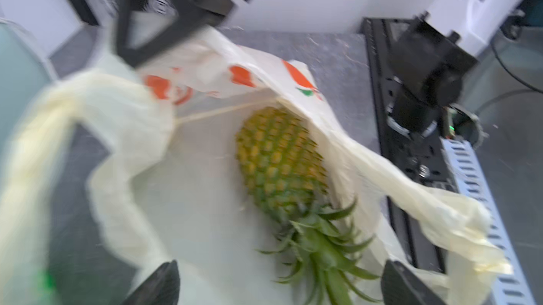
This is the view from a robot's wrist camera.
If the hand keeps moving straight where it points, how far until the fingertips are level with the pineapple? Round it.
17 cm.
